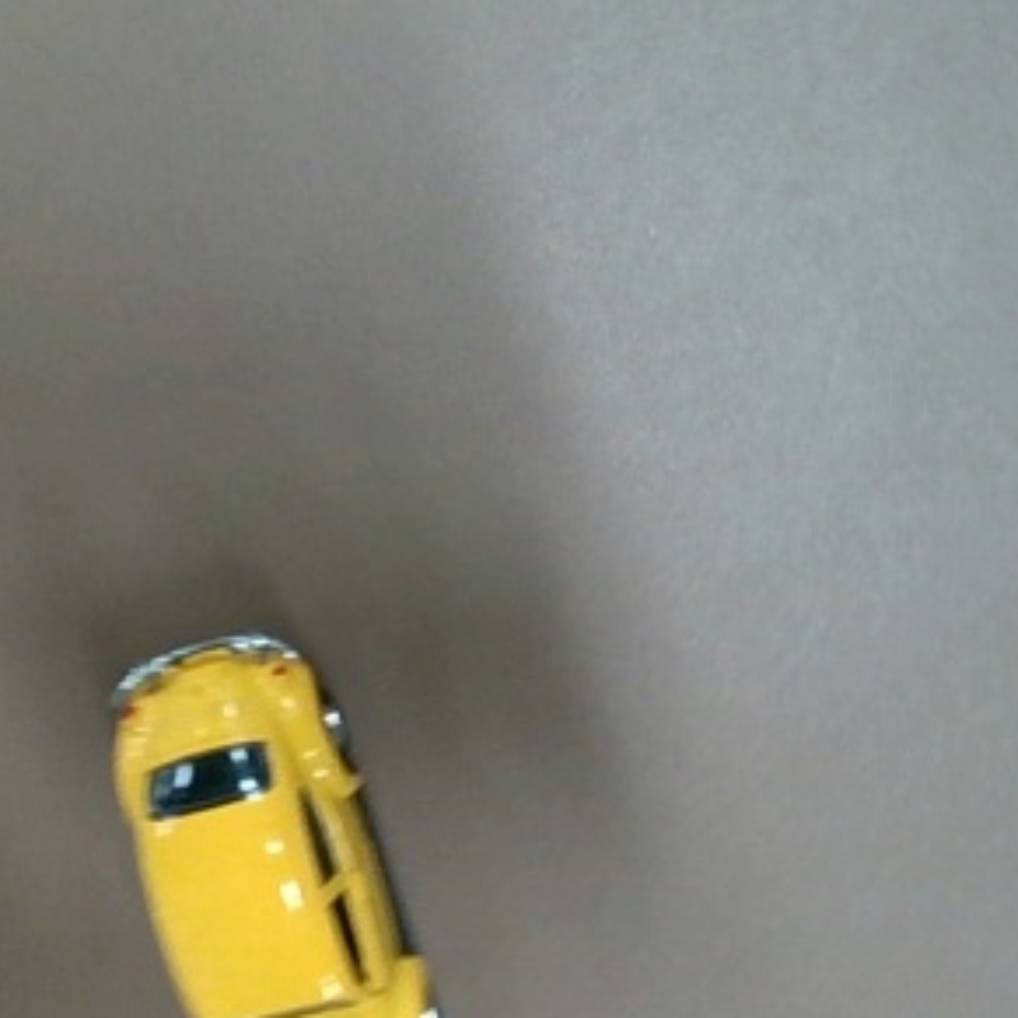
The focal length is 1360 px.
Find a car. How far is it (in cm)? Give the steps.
Position in the image: (264, 932)
Opposite edges: (156, 929), (378, 853)
Span in the image = √((378 − 156)² + (929 − 853)²) = 235 px
True span ≈ 4.7 cm
Depth = focal length × true span / span in the image = 1360 × 4.7 / 235 = 27.2 cm
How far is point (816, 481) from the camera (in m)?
0.267
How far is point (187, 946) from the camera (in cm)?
26.6
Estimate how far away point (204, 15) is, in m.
0.267
